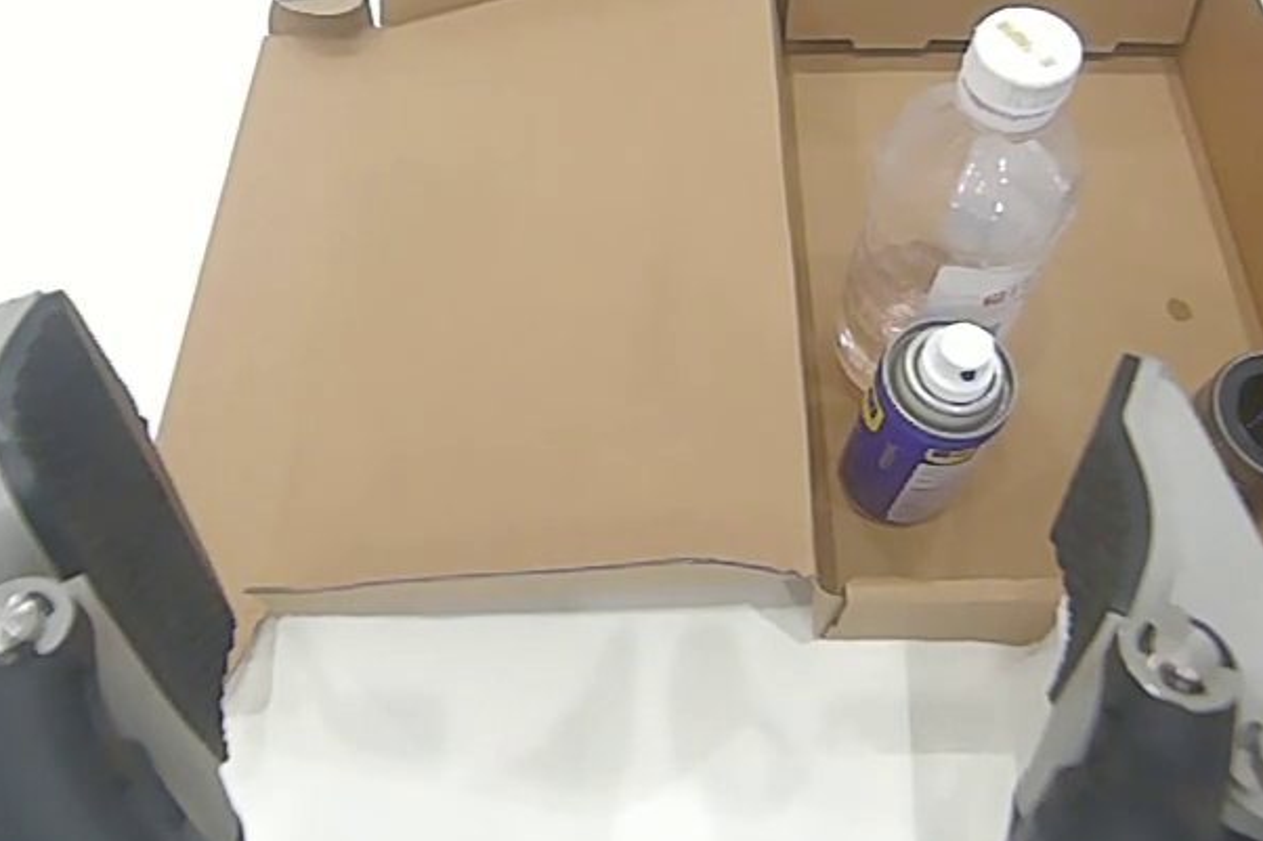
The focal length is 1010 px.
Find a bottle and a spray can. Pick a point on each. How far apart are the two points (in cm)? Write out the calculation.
Bottle: at (974, 191), depth ≈ 30.3 cm
Spray can: at (936, 399), depth ≈ 31.2 cm
Offset across the image ≈ 6.4 cm
Depth offset = 31.2 - 30.3 = 0.9 cm
Total distance = sqrt(offset across the image^2 + depth offset^2) = sqrt(6.4^2 + 0.9^2) = 6.5 cm
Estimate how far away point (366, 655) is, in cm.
38.2
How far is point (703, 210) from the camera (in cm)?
40.5
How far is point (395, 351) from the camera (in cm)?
42.2
